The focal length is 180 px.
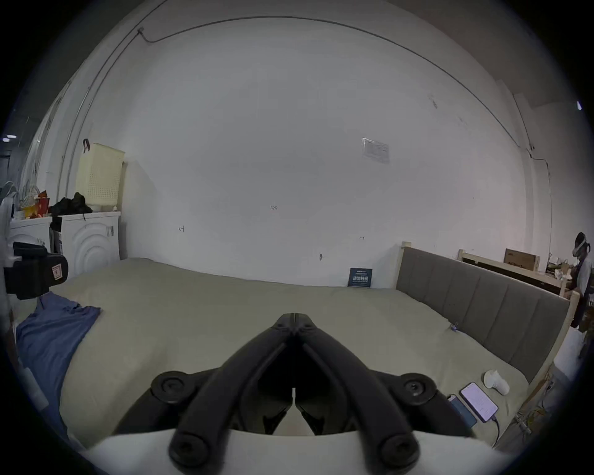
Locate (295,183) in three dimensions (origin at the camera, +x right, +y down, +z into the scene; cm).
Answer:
(-0.7, -34.9, 108.5)

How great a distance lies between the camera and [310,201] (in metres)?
1.104

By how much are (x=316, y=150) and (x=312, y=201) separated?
352mm

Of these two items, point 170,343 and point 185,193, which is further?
point 185,193

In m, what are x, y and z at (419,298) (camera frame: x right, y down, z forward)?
(0.717, 0.353, 0.828)

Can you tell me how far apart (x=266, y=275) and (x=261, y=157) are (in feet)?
2.554

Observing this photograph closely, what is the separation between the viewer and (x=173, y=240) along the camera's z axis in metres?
1.065

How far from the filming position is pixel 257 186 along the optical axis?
107.0 centimetres

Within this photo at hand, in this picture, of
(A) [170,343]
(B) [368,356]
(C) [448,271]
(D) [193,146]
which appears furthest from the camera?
(D) [193,146]

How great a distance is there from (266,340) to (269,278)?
3.598 feet

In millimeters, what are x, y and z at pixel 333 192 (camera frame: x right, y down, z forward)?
(239, -297, 1108)

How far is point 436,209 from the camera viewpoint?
1176 millimetres

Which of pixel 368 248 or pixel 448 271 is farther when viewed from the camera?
pixel 368 248

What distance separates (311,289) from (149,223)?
129.4cm

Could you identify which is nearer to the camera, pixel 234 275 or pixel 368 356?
pixel 368 356

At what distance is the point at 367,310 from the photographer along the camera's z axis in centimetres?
77.8

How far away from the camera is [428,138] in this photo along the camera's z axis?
3.616 ft

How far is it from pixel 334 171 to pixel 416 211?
0.734 metres

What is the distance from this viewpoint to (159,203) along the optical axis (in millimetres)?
1027

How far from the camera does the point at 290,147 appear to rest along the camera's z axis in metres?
1.055

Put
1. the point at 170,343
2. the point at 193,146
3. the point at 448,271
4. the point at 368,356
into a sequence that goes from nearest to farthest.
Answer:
the point at 170,343, the point at 368,356, the point at 448,271, the point at 193,146

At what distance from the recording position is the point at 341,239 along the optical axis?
1.146m

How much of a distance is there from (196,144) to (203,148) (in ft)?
0.244
